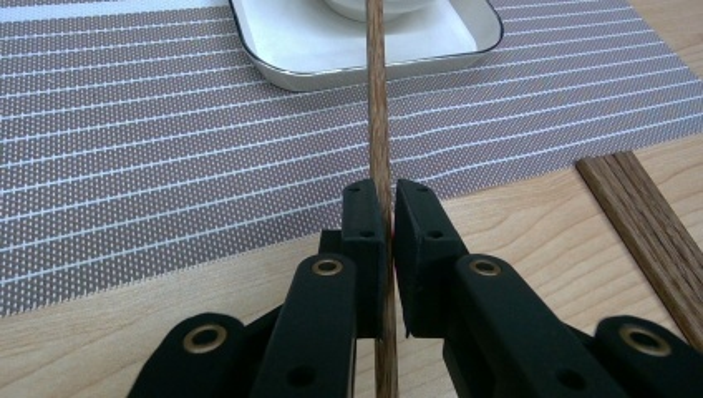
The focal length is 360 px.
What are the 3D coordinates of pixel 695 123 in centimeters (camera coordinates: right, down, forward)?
(21.8, -4.7, 22.4)

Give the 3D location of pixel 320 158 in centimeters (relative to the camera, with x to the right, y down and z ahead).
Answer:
(-1.4, -1.9, 17.1)

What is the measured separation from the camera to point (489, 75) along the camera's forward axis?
0.215m

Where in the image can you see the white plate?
(284,62)

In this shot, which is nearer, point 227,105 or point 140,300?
point 140,300

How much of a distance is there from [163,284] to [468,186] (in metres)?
0.139

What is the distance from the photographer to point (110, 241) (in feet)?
0.456

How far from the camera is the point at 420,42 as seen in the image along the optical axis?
21.4 centimetres

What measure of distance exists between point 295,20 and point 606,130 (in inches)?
7.58

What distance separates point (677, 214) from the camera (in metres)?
0.189

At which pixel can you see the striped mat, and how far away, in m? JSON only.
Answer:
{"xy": [125, 166], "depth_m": 0.154}

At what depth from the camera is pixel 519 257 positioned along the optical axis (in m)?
0.163

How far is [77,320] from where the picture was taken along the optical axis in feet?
0.412

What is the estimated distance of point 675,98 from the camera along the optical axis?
9.16 inches

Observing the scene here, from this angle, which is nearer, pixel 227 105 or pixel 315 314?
pixel 315 314

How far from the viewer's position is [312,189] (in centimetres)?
16.2

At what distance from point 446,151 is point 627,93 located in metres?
0.143

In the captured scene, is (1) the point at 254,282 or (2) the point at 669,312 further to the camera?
(2) the point at 669,312
